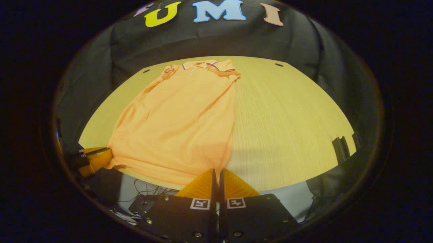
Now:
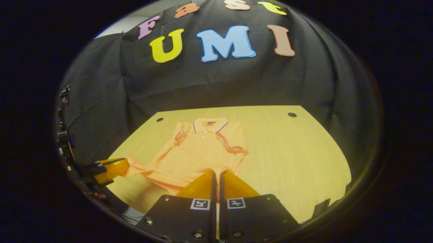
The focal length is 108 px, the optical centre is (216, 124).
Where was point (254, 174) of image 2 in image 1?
[252, 91]
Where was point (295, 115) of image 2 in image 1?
[282, 66]
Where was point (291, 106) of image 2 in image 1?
[277, 61]
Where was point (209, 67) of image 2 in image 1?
[200, 26]
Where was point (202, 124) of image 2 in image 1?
[192, 64]
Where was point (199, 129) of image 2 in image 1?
[188, 66]
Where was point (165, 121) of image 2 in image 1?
[152, 71]
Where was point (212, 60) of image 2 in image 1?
[204, 21]
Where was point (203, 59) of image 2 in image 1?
[195, 20]
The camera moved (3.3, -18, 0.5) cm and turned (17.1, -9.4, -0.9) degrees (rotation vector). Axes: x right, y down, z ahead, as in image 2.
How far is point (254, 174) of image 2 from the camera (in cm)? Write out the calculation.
In image 1: (252, 91)
Lens distortion: too large to triangulate
Depth by eye ≈ 26.0 cm
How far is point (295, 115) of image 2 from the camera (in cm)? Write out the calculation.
In image 1: (282, 66)
Lens distortion: too large to triangulate
Depth by eye ≈ 47.5 cm
